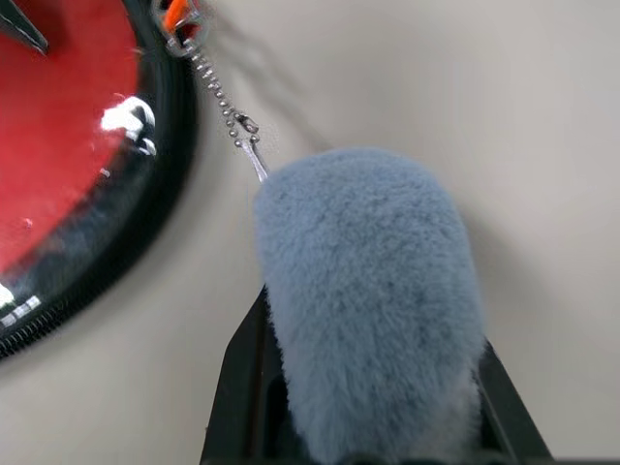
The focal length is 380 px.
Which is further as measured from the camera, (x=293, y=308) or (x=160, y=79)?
(x=160, y=79)

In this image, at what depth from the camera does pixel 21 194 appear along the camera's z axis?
11.5 cm

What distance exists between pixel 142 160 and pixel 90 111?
25mm

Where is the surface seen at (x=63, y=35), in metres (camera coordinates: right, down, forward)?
(-0.080, -0.066, 0.126)

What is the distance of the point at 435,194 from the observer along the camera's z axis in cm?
7.0

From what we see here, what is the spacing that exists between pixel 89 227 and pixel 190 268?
33mm

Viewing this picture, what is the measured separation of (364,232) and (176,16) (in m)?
0.104

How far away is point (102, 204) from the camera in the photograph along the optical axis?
0.378 feet

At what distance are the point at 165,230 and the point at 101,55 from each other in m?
0.062

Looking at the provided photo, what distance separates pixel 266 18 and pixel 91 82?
0.203ft

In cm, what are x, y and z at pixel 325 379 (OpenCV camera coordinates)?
(0.3, 2.2, 5.7)

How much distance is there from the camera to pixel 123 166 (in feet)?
0.385

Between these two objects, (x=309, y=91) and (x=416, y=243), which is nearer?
(x=416, y=243)

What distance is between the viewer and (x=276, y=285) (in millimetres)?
65

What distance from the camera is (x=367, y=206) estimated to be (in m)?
0.065

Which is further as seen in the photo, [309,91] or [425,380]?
[309,91]

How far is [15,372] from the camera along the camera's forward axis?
0.365ft

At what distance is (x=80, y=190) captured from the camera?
0.381 feet

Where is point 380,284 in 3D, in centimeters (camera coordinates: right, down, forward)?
(1.2, 0.8, 6.0)

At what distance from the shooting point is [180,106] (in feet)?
0.398
